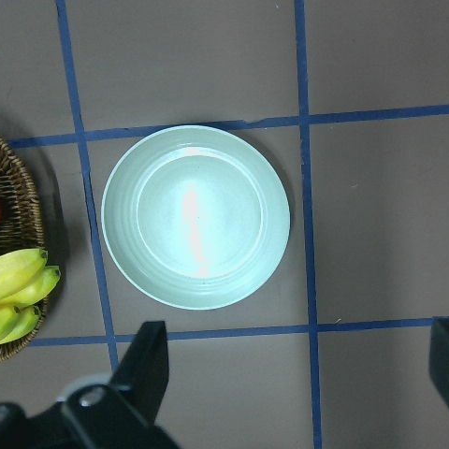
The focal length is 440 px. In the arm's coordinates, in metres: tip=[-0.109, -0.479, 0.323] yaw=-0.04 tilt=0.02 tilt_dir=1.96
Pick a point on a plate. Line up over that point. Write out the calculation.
Plate: at (195, 214)
Going straight down, the gripper lands at: (286, 205)
Error right in the picture ≈ -0.098 m
Error up in the picture ≈ -0.011 m
Picture right, in the arm's axes = (cos(yaw), sin(yaw)) = (cos(-0.04), sin(-0.04)) = (0.999, -0.040)
Picture up, in the arm's axes = (-sin(yaw), cos(yaw)) = (0.040, 0.999)
Move = error right * picture right + error up * picture up = -0.098 * (0.999, -0.040) + (-0.011) * (0.040, 0.999) = (-0.098, -0.007) m
Goal = tip + move = (-0.109, -0.479) + (-0.098, -0.007) = (-0.207, -0.486) m
Length of the move = sqrt((-0.098)^2 + (-0.007)^2) = 0.098 m
Lined up before the move (within 0.02 m)? 0.098 >= 0.02, so no
